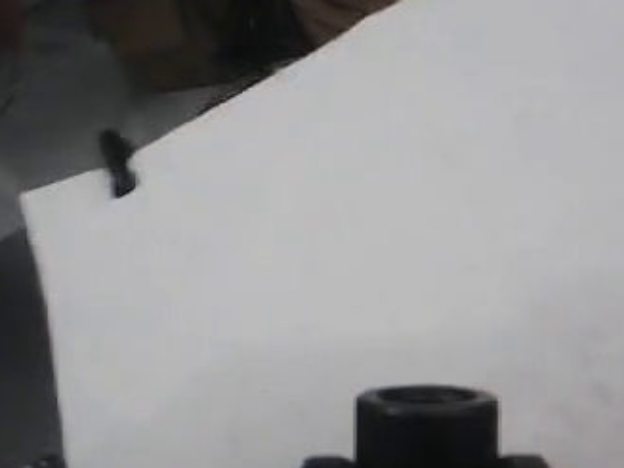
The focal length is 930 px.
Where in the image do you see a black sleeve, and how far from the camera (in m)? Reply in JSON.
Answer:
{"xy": [426, 438], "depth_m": 0.105}

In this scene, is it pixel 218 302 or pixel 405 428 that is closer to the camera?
pixel 405 428

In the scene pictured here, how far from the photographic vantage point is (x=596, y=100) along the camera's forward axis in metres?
0.58

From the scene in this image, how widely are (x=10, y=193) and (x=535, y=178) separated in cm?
188.4

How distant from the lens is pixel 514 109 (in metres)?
0.61

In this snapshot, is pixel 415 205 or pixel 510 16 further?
pixel 510 16

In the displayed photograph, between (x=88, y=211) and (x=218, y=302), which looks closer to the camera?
(x=218, y=302)

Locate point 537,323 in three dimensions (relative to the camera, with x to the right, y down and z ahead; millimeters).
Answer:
(121, 48, 492)

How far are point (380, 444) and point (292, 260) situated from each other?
0.51 meters

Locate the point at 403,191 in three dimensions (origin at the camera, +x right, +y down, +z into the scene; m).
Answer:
(0.060, -0.028, 0.607)

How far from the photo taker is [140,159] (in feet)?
2.52

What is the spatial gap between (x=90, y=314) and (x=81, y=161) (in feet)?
5.23

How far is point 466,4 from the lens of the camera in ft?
2.32

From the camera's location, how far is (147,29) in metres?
2.07

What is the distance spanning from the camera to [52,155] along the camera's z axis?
2275mm

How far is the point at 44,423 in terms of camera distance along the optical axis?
0.62 meters

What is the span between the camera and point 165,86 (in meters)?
2.21

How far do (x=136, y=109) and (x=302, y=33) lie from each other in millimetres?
488
